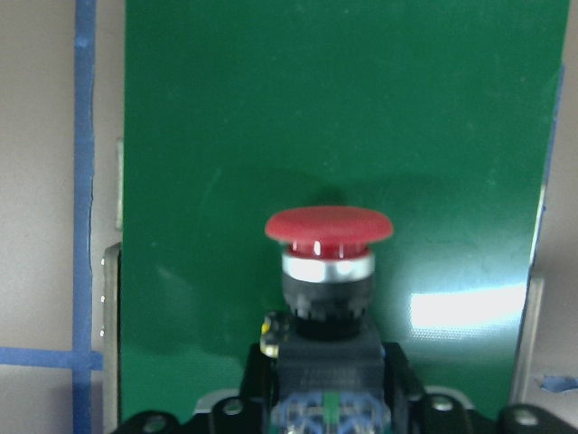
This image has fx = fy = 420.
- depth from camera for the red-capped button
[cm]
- 12.4 centimeters
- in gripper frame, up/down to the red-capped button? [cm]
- 5.7 centimeters up
